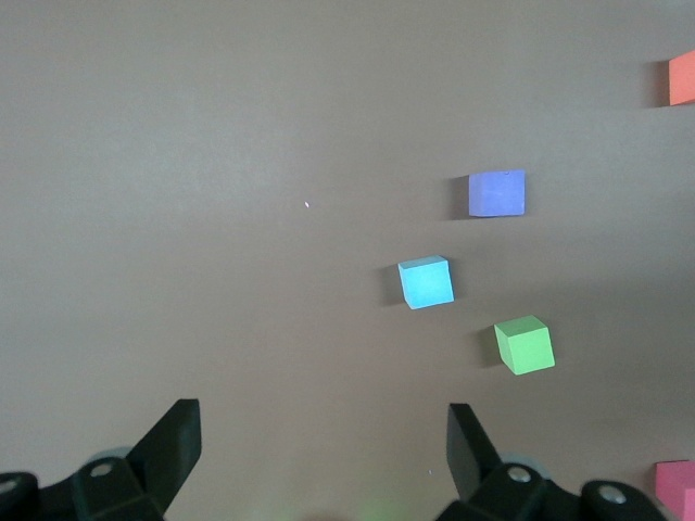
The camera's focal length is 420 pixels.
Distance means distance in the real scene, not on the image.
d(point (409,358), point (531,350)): 0.178 meters
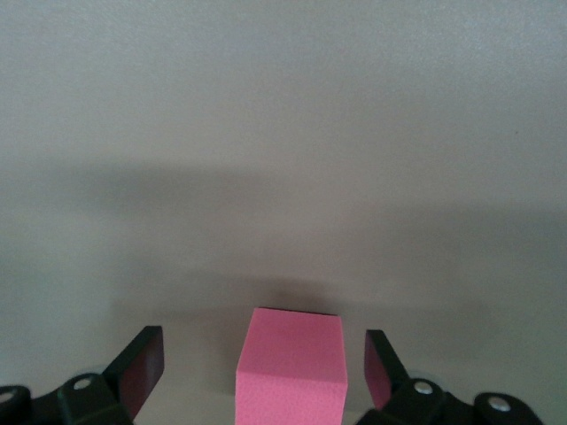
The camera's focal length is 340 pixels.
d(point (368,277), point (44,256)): 0.229 meters
